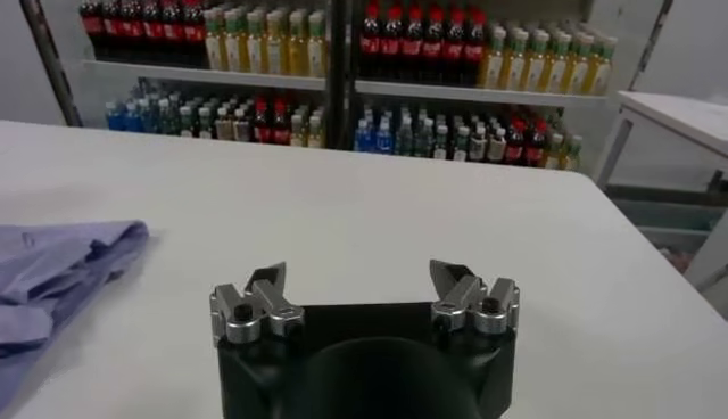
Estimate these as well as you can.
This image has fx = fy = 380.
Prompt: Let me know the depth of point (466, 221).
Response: around 47.6 centimetres

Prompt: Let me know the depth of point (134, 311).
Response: around 32.2 centimetres

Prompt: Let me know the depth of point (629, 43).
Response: around 123.1 centimetres

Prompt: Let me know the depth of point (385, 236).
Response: around 43.9 centimetres

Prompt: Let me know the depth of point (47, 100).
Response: around 208.9 centimetres

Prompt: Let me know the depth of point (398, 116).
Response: around 152.2 centimetres

